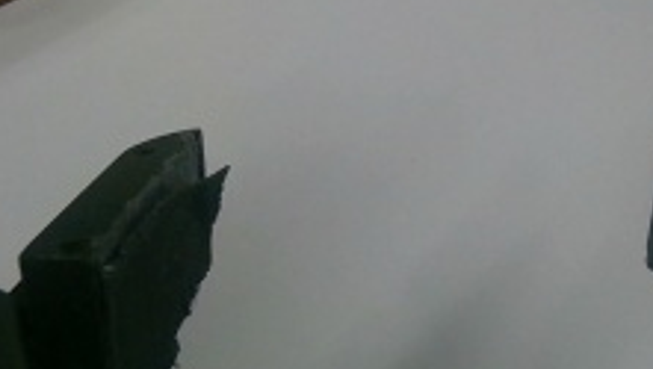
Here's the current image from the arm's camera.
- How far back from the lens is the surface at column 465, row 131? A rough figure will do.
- 20 cm
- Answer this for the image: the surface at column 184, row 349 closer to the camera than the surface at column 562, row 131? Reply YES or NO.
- YES
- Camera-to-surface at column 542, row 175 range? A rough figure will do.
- 19 cm
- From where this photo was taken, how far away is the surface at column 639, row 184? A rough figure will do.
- 19 cm
